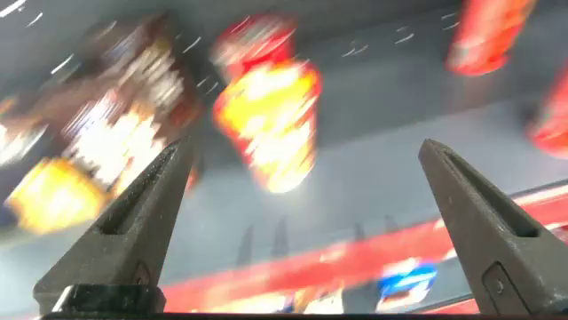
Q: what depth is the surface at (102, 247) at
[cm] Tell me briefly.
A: It's about 7.2 centimeters away.
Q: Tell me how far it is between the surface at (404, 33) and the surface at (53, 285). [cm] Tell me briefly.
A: Around 51.2 centimeters, point to point.
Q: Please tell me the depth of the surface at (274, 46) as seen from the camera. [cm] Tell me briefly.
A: Close to 33.5 centimeters.
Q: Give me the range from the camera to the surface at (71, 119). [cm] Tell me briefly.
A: 25.0 centimeters or so.
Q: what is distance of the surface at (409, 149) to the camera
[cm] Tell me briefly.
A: The depth is 33.4 centimeters.
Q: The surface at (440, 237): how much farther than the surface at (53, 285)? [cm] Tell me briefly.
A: Something like 20.9 centimeters.
